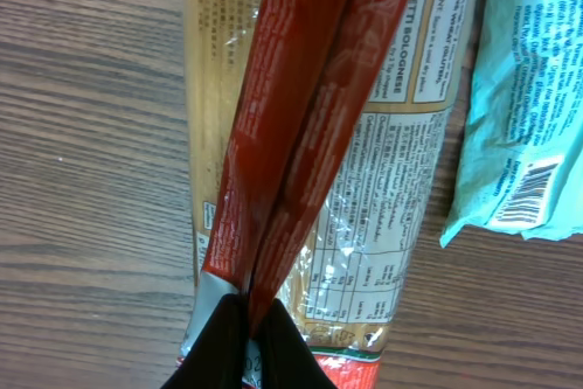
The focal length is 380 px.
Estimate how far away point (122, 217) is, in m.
0.168
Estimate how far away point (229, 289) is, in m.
0.086
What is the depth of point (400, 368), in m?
0.191
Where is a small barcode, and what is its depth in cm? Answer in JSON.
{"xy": [521, 212], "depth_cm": 12.6}
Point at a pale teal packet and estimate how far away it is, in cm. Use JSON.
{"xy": [545, 171], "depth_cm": 11.7}
